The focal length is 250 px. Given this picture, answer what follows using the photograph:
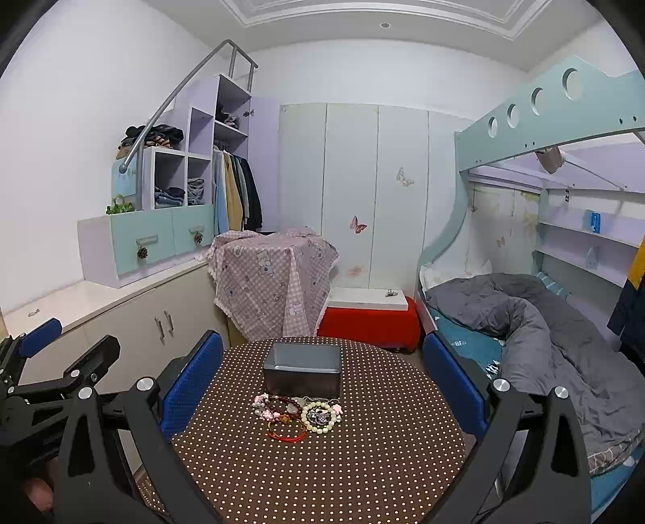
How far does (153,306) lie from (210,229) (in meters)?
0.638

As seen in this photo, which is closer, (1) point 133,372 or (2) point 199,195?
(1) point 133,372

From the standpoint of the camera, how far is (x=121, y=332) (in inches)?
25.84

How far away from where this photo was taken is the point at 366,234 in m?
1.845

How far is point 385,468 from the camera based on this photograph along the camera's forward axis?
258 mm

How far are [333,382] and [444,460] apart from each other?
242 millimetres

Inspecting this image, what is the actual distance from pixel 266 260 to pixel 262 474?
1.052 metres

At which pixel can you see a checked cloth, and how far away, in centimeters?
(270,282), 124.7 centimeters

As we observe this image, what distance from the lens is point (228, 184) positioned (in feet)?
4.638

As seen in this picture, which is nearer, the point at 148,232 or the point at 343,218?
the point at 148,232

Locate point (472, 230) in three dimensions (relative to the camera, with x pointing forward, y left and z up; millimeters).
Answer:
(1678, -1177, 256)

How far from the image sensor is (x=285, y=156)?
1.793 m

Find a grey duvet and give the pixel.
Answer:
(544, 322)

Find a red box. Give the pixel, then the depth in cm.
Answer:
(367,322), 162.4 cm

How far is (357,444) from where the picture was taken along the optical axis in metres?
0.311

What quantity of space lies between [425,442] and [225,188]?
1516mm

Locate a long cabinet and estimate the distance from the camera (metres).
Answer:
(121, 322), 0.657 metres

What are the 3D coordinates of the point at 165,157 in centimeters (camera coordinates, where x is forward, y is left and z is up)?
(99.5, 77.9, 53.0)

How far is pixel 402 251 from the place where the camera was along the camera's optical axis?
182.5 cm

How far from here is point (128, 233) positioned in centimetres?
77.7

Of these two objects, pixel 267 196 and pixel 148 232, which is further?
pixel 267 196
